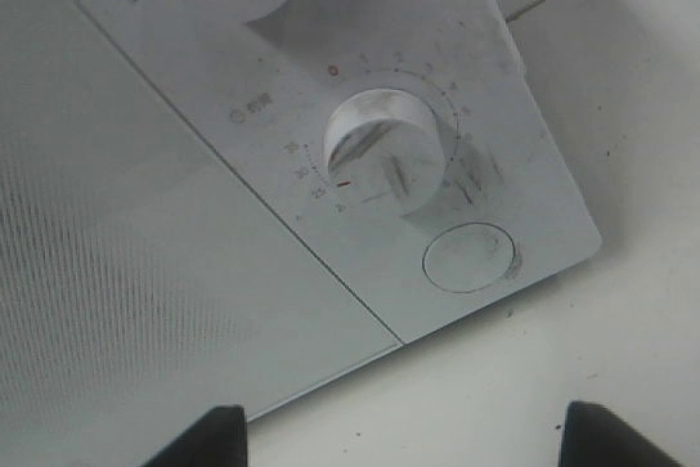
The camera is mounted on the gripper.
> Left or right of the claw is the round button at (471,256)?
I'm going with right.
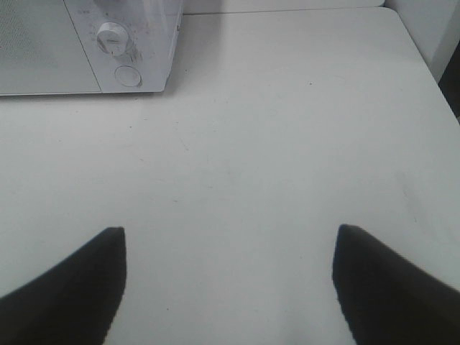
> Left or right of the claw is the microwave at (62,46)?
I'm going with left.
